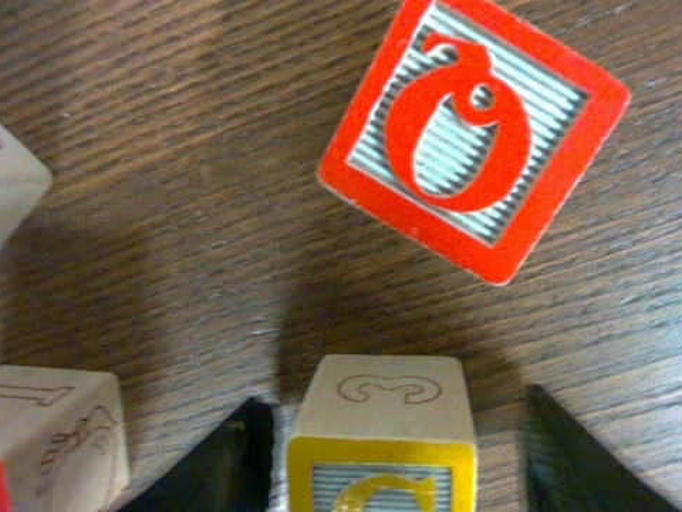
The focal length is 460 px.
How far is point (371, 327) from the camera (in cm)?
9.8
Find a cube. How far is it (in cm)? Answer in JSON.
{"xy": [384, 445], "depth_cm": 6.8}
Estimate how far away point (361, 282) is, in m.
0.096
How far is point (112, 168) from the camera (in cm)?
9.5
